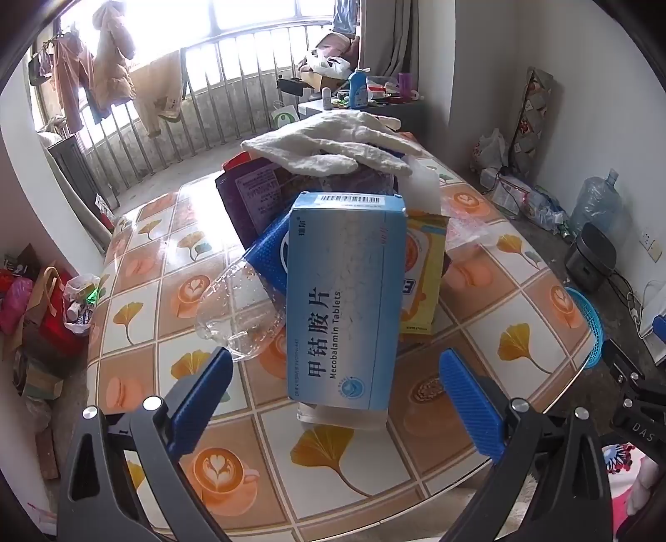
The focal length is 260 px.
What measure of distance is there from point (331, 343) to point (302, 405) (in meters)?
0.07

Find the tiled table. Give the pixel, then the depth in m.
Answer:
[341,463], 0.153 m

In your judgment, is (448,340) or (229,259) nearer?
(448,340)

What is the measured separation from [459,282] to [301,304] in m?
0.17

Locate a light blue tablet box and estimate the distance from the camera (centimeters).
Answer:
[344,300], 15.7 centimeters

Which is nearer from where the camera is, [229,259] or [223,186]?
[223,186]

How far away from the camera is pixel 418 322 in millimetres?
210

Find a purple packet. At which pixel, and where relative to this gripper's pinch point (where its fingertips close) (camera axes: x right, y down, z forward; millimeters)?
(254, 196), offset (-69, -109, 79)

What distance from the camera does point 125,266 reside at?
0.31 metres

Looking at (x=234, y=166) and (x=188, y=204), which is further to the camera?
(x=188, y=204)

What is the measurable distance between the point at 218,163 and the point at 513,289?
198.3cm

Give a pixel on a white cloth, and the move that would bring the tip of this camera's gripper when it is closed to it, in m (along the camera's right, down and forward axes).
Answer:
(333, 146), offset (0.000, -0.145, 0.061)

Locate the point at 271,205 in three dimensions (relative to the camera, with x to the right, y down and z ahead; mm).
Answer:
(-55, -67, 218)

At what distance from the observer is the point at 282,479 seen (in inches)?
5.74

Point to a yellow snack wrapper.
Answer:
(421,284)

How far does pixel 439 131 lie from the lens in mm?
1132

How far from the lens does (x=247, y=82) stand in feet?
5.28

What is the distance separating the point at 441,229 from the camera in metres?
0.20

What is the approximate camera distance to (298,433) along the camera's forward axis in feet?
0.56

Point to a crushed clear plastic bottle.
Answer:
(242, 313)

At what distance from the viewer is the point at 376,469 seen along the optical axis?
0.15m

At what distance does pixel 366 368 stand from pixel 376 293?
0.05m

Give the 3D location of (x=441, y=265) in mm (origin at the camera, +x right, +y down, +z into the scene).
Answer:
(91, -13, 203)
